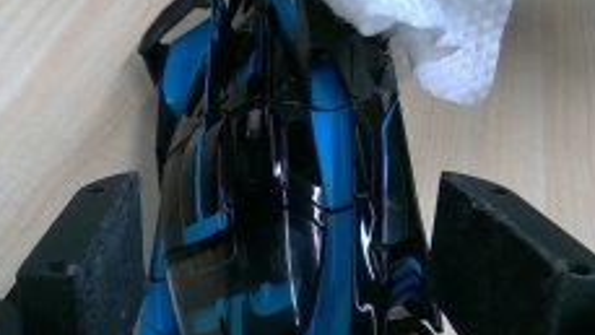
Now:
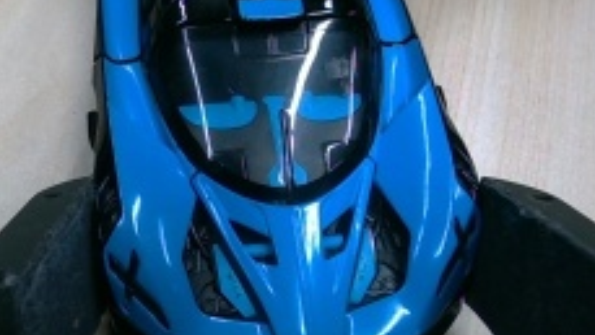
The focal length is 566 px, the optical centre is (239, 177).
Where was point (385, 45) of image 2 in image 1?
moved
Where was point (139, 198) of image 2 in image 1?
out of view
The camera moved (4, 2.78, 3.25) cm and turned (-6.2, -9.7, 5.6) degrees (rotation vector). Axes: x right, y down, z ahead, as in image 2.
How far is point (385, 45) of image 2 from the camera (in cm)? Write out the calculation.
Match in image 1: it moved, so can't triangulate
Depth by eye ≈ 9.3 cm
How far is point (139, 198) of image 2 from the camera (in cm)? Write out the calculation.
Match in image 1: out of view, so can't triangulate
Depth by eye ≈ 8.4 cm
